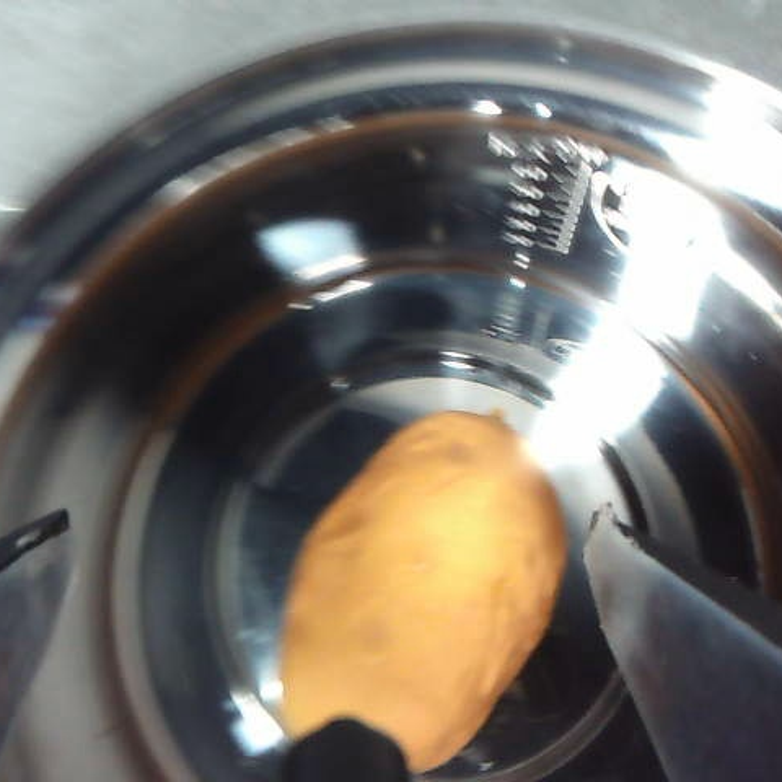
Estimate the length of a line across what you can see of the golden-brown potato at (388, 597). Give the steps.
Physical span ≈ 6.1 cm
Endpoints: (288, 581), (547, 623)
Span in pixels = sqrt((547 - 288)^2 + (623 - 581)^2) = 262 px
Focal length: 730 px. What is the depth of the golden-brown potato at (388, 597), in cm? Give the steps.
Distance = focal length * physical span / span in pixels = 730 * 6.1 / 262 = 17.0 cm
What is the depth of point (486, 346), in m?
0.249
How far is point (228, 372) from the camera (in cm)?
24.2
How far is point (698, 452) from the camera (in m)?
0.214
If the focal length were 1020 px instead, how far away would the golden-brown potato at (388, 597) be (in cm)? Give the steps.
Distance = focal length * physical span / span in pixels = 1020 * 6.1 / 262 = 23.7 cm
